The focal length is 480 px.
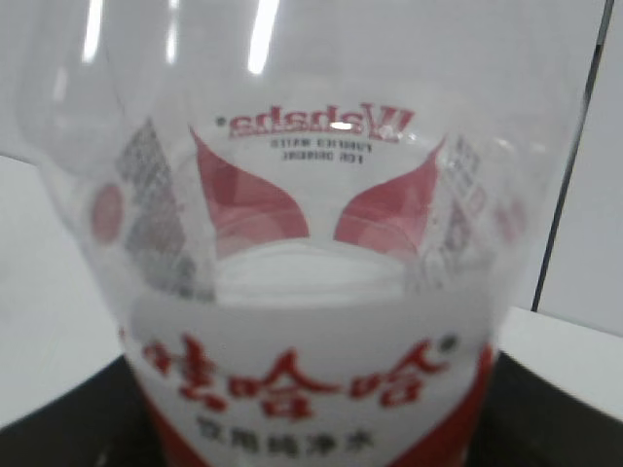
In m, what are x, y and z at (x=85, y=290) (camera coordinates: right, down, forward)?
(-0.188, 0.061, 0.396)

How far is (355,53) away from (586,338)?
24.4 cm

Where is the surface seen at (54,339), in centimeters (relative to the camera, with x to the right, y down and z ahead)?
(-18.9, 8.9, 35.0)

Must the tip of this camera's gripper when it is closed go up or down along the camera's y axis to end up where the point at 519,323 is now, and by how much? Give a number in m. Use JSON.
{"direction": "down", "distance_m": 0.049}

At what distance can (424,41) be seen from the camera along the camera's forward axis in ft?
0.960

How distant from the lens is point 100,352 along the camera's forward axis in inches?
13.22

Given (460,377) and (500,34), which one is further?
(500,34)

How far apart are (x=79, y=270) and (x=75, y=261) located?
0.059ft

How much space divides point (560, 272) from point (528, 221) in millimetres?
42

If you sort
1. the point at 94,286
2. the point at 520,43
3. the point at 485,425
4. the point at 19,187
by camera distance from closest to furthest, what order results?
the point at 485,425 → the point at 520,43 → the point at 94,286 → the point at 19,187

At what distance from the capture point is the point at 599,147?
0.268 meters

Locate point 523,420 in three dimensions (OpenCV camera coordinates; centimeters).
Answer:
(2.8, 2.8, 6.5)

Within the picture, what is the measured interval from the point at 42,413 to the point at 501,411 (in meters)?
0.065

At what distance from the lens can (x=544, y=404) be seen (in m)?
0.070

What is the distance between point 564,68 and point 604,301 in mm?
153

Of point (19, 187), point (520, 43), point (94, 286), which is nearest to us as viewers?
point (520, 43)

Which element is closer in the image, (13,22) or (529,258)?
(529,258)

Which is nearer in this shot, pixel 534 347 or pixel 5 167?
pixel 534 347

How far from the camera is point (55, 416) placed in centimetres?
6.8

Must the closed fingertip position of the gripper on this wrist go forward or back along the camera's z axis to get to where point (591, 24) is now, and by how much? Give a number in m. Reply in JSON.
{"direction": "forward", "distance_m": 0.121}

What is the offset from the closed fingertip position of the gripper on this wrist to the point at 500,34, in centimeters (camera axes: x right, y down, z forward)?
(10.5, -12.7, 14.7)

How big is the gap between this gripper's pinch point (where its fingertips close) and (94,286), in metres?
0.332

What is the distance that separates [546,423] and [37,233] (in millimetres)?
512

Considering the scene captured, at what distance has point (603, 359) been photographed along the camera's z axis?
305 mm

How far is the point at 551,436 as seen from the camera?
0.061m

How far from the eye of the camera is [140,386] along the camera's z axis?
0.249 feet

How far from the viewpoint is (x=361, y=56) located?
1.045ft
